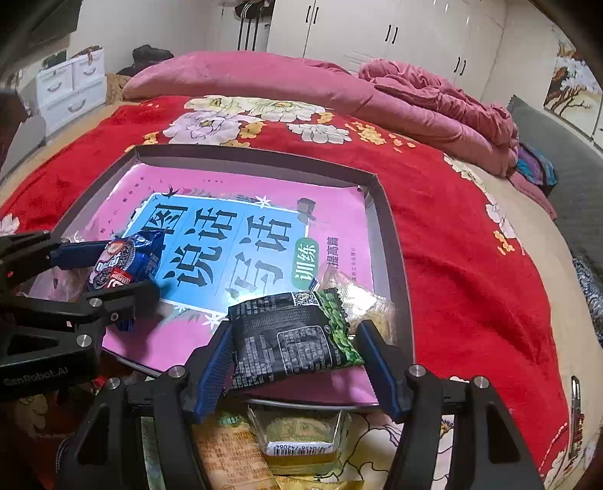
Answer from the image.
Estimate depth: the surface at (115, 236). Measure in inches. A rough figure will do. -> Depth: 7 inches.
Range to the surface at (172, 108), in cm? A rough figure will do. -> 39 centimetres from the camera.
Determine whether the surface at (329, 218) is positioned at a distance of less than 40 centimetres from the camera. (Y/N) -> Y.
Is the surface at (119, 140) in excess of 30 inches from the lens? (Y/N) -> N.
